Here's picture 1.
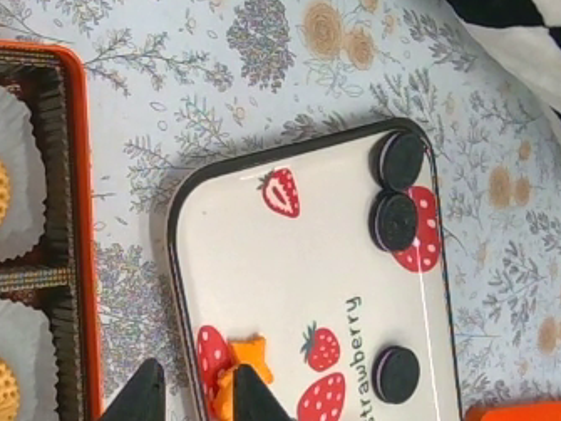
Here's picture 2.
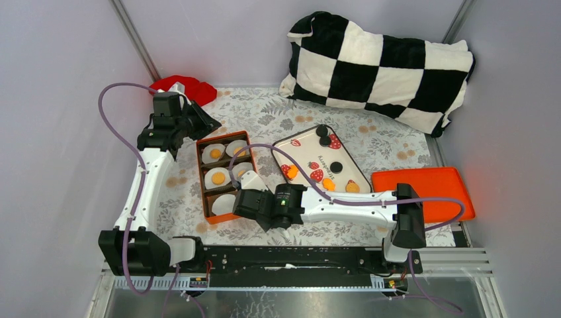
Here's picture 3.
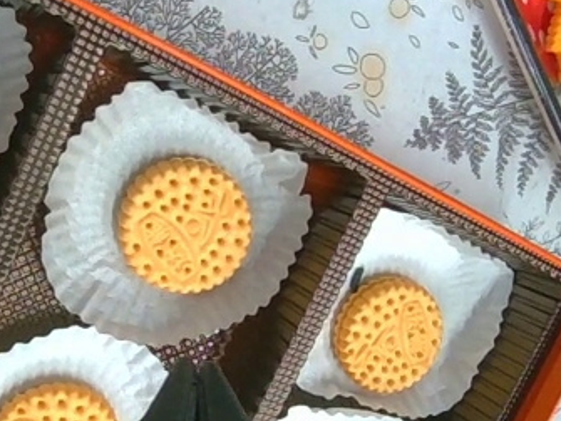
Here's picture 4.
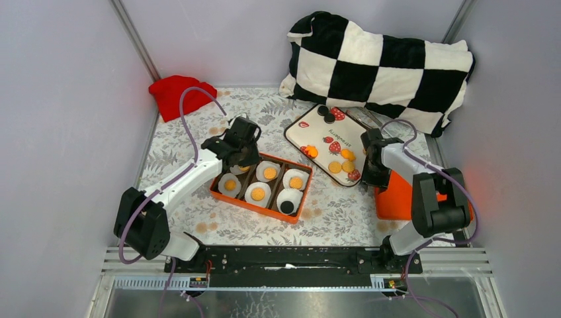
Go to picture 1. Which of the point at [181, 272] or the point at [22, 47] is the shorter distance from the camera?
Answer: the point at [22, 47]
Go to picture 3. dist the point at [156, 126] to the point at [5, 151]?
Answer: about 5.3 cm
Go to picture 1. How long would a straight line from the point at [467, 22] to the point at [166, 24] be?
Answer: about 25.2 cm
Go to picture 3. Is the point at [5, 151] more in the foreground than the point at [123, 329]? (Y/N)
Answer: Y
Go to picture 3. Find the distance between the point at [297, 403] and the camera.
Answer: about 28.1 cm
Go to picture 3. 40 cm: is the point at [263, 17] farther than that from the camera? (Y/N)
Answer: N
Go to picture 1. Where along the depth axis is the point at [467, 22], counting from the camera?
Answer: about 57.5 cm
